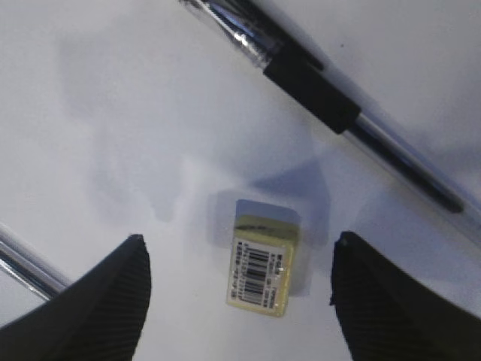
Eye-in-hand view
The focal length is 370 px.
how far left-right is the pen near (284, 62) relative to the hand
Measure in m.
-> right 0.014 m
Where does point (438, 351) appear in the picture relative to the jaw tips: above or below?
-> below
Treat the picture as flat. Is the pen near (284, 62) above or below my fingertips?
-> above
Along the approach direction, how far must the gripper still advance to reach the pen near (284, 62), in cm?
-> 1.1 cm
